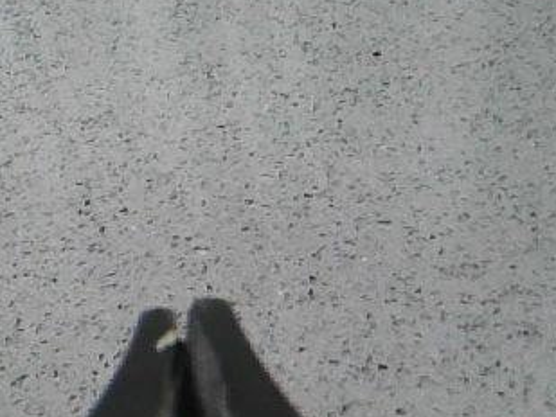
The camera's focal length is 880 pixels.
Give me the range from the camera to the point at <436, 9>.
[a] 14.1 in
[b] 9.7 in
[a]
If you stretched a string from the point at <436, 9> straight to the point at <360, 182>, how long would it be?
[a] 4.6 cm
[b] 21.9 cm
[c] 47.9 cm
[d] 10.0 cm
[d]
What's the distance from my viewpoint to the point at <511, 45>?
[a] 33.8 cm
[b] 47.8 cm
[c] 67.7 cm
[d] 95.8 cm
[a]
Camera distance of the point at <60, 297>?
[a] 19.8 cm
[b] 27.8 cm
[b]
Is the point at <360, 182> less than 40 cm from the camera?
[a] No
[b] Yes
[b]
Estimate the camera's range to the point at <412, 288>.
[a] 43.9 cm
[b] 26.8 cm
[b]
